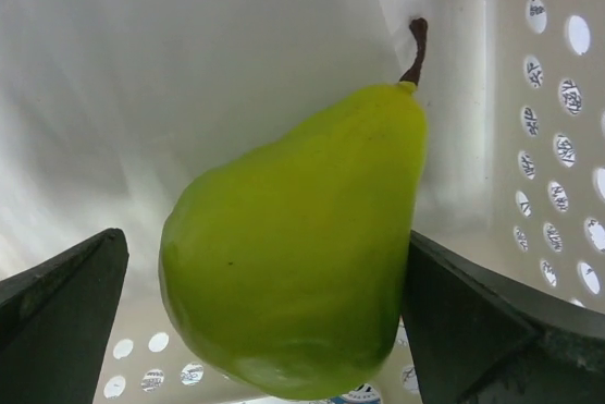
1. Relative to the TCP, is the white basket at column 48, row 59 off to the right? Format: JSON
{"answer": false}
2. How far ahead of the fingertips, in the direction they point, is the white basket? Use cm. Format: JSON
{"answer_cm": 3.4}
3. tool tip to the green fruit, distance please
Use cm. Format: JSON
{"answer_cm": 3.5}
